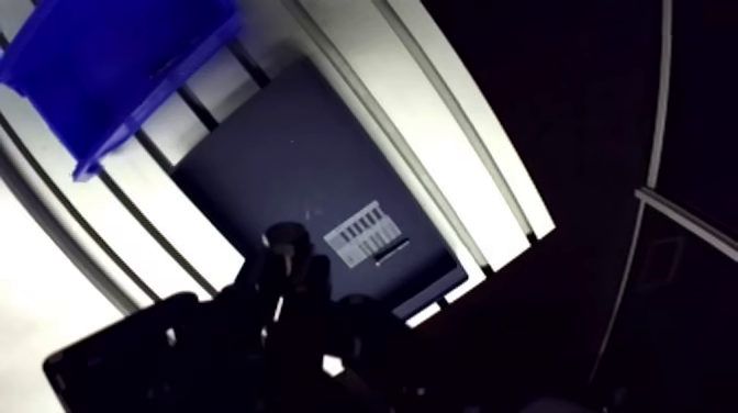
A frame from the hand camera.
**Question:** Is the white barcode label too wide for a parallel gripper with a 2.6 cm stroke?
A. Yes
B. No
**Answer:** A

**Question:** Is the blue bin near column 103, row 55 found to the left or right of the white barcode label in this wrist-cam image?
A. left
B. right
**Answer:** A

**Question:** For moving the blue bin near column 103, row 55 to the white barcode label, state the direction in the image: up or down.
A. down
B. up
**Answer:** A

